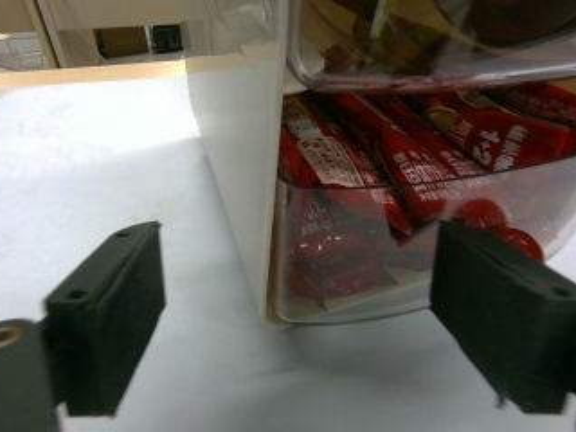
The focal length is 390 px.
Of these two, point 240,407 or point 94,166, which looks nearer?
point 240,407

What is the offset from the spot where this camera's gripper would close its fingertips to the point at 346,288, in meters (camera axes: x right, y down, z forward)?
(0.015, 0.016, 0.014)

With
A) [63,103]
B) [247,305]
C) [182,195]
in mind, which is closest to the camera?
[247,305]

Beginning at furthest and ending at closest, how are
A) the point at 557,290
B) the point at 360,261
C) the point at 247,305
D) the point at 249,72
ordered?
the point at 247,305, the point at 360,261, the point at 249,72, the point at 557,290

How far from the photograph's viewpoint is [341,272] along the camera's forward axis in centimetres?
12.3

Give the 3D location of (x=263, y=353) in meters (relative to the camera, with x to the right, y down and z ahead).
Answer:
(-0.009, 0.051, 0.145)

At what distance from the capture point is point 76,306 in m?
0.06

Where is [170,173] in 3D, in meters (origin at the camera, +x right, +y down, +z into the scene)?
(-0.067, -0.024, 0.219)

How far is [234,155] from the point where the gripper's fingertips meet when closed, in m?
0.04

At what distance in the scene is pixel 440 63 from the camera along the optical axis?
81 mm

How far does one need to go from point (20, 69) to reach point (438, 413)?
6.808 ft

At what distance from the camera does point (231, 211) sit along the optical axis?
0.16 meters

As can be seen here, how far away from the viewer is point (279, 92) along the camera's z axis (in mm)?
75

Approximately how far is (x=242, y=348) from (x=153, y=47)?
221.1 centimetres

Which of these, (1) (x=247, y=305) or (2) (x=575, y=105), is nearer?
(2) (x=575, y=105)

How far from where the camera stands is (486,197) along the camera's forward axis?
0.376 feet

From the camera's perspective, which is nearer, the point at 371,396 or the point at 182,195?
the point at 371,396

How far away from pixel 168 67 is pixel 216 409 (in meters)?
0.30

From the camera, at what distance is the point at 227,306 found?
0.16 m

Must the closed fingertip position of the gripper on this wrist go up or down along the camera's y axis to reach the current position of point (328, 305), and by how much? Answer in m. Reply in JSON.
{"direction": "down", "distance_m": 0.022}

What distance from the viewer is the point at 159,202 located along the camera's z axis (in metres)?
0.20

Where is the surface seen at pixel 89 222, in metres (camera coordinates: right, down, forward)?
(-0.099, 0.003, 0.188)

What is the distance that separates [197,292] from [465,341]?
0.353ft

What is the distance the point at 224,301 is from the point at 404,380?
0.07 meters

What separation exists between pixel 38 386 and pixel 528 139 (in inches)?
5.54

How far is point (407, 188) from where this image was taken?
0.356 ft

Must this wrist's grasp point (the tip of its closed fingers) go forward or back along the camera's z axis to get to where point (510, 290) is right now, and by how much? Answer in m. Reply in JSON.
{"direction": "back", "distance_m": 0.039}
